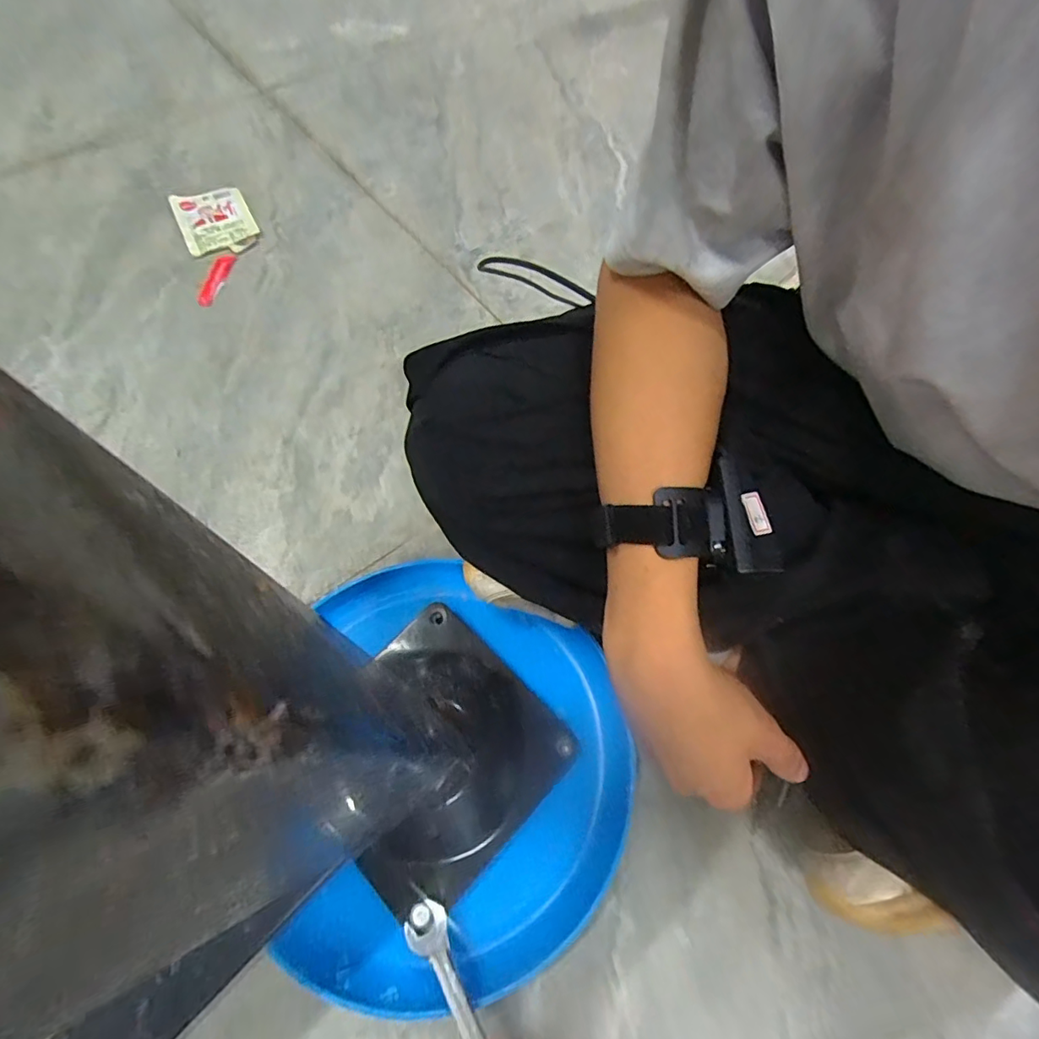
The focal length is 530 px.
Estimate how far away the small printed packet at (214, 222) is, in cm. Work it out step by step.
Edge pixels: (178, 228), (254, 217)
True size ≈ 10.0 cm
Apparent size = sqrt((254 - 178)^2 + (228 - 217)^2) = 77 px
Distance from the camera = focal length * true size / apparent size = 530 * 10.0 / 77 = 68.8 cm
